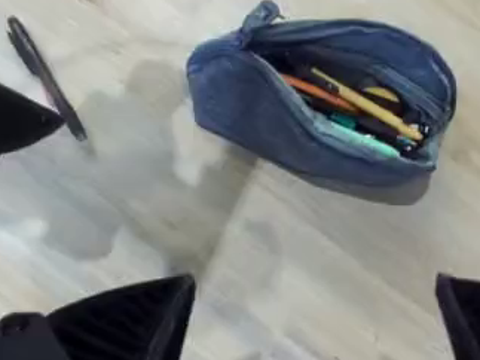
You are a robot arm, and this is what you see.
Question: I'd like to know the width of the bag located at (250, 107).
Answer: Best guess: 13.0 cm.

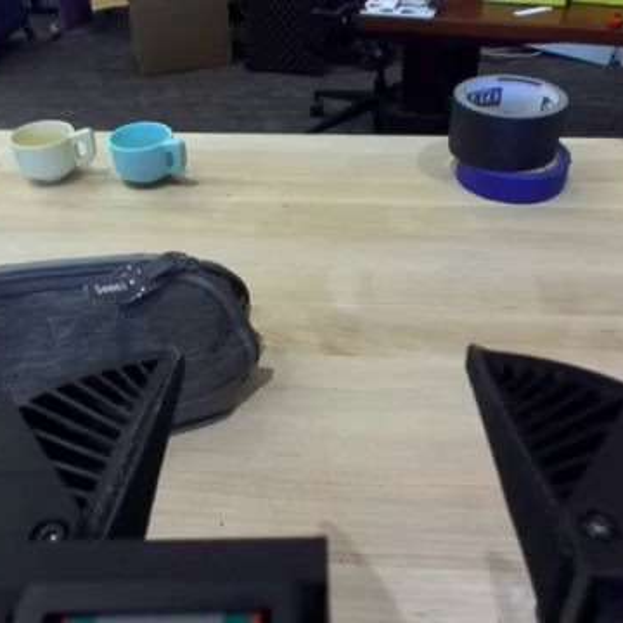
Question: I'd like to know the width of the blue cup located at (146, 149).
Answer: Best guess: 6.4 cm.

